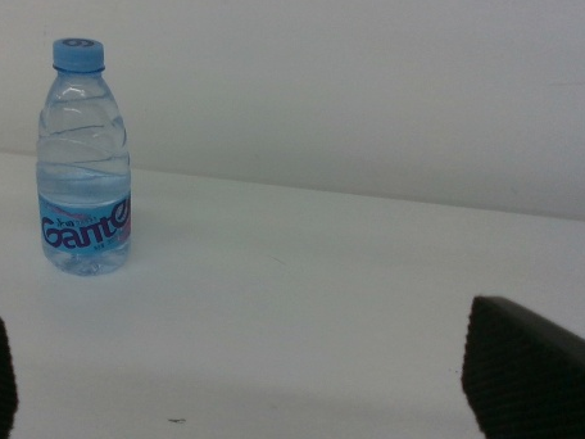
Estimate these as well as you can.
<question>How far off is the bottle at (82, 167) from whoever took this picture?
(A) 43.4 in
(B) 15.2 in
(C) 25.7 in
(D) 73.4 in</question>
<answer>(B) 15.2 in</answer>
<question>Planning a pinch grasp: is the bottle at (82, 167) narrower than the 4.9 in finger gap?
(A) No
(B) Yes</question>
<answer>(B) Yes</answer>
<question>What's the end-to-end length of the bottle at (82, 167)?
(A) 6.4 in
(B) 3.2 in
(C) 1.6 in
(D) 0.8 in</question>
<answer>(A) 6.4 in</answer>
